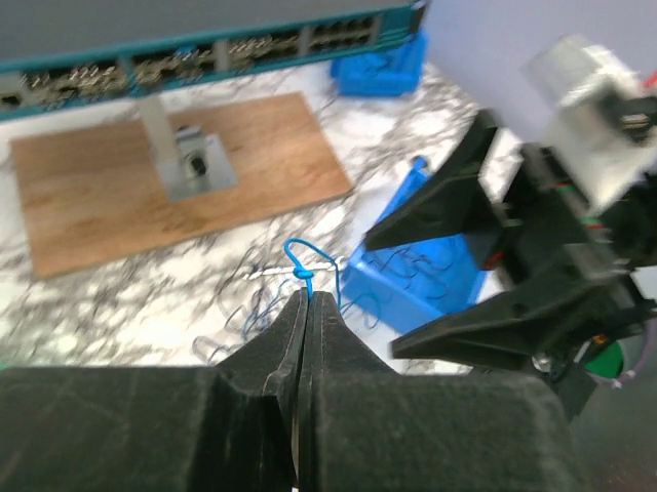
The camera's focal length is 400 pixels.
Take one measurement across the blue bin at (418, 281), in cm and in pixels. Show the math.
Real span ~ 17.9 cm
Edge pixels: (342, 291), (484, 280)
Span in the image = sqrt((484 - 342)**2 + (291 - 280)**2) = 142 px
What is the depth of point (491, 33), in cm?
74.4
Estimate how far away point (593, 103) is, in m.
0.171
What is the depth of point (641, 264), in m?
0.240
